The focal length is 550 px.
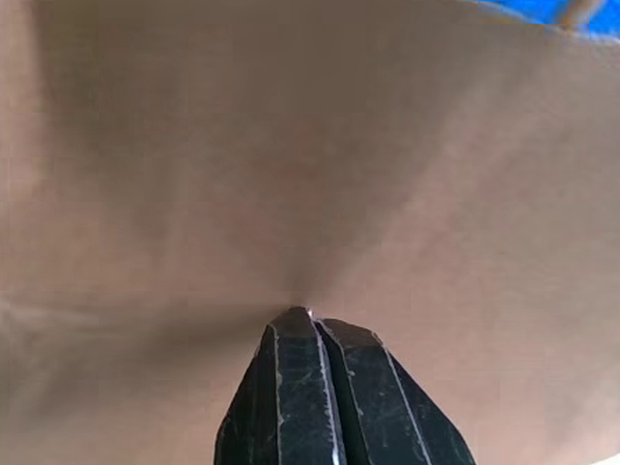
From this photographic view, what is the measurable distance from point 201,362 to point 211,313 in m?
0.011

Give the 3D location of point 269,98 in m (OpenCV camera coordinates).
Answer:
(-0.005, -0.017, 0.071)

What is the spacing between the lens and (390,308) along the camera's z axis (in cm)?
10.9

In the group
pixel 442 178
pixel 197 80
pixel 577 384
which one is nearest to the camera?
pixel 197 80

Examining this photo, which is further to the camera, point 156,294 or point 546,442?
point 546,442

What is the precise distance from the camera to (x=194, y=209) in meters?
0.078

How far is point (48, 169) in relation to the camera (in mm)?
66

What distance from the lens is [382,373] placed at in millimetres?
71

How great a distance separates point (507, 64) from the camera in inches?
3.12

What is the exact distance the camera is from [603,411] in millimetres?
179

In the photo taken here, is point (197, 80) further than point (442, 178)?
No

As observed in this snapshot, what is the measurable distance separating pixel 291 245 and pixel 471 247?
0.119 ft

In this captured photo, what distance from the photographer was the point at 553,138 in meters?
0.094

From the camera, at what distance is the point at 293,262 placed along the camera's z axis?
9.2 centimetres

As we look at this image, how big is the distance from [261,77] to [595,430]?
0.173m

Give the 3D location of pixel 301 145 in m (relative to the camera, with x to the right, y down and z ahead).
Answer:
(-0.001, -0.012, 0.078)

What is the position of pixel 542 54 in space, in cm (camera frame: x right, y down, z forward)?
(3.2, -2.4, 8.0)

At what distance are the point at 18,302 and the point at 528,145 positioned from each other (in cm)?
8.2

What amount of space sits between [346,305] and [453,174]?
0.101 ft

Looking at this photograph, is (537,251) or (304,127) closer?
(304,127)

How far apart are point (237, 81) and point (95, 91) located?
1.7 cm

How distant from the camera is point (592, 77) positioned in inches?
3.39

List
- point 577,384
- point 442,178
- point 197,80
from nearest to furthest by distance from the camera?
point 197,80 < point 442,178 < point 577,384
